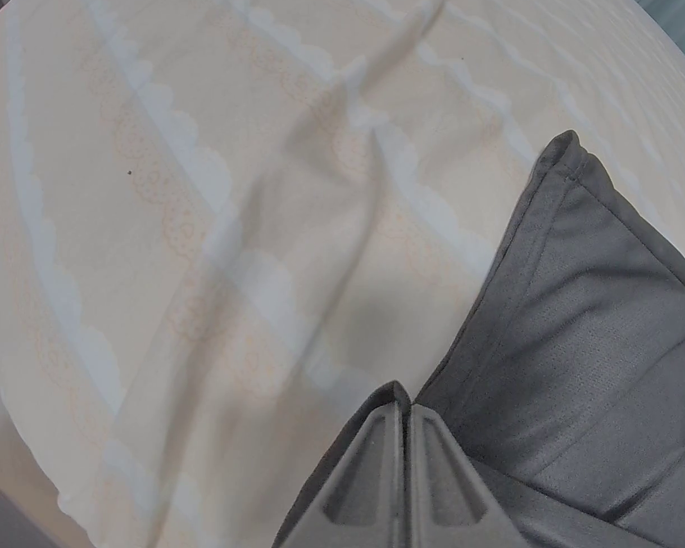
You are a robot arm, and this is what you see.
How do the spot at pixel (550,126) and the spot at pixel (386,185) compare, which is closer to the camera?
the spot at pixel (386,185)
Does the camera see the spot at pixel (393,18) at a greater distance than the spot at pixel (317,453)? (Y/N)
Y
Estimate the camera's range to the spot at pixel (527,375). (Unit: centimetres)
approximately 10.0 centimeters
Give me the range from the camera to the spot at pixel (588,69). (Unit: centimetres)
approximately 17.0 centimeters
